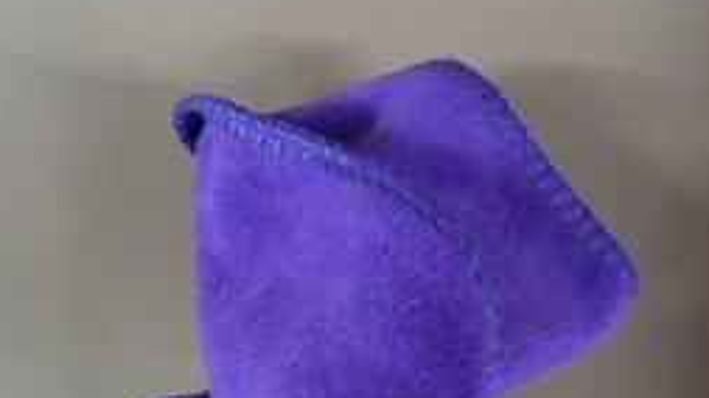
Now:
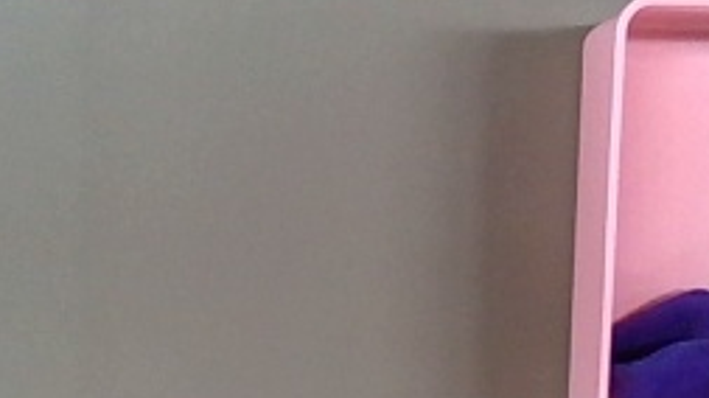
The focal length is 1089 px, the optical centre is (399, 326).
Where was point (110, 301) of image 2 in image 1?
[117, 290]
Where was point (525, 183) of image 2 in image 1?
out of view
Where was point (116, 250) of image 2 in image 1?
[124, 210]
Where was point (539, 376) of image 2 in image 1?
out of view
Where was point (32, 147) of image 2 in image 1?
out of view
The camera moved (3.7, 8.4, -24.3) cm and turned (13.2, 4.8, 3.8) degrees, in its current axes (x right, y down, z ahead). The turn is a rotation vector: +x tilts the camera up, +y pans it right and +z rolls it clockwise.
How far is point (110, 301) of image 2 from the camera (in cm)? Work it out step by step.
Match in image 1: (117, 290)
Lens distortion: small
Without the rotation = (117, 290) rotated by (-13.2, -4.8, -3.8) degrees = (16, 569)
Shift in y = 569 − 301 = 268 px
Pixels from centre = 569 − 326 = 243 px
Depth = (focal length × move down − pixels from centre × move ahead) ÷ shift = (1089 × 8.4 − 243 × (-24.3)) ÷ 268 = (9147.6 − (-5904.9)) ÷ 268 = 15052.5 ÷ 268 = 56.2 cm
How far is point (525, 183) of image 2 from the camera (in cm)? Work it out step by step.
Match in image 1: out of view, so can't triangulate
Depth ≈ 56.1 cm
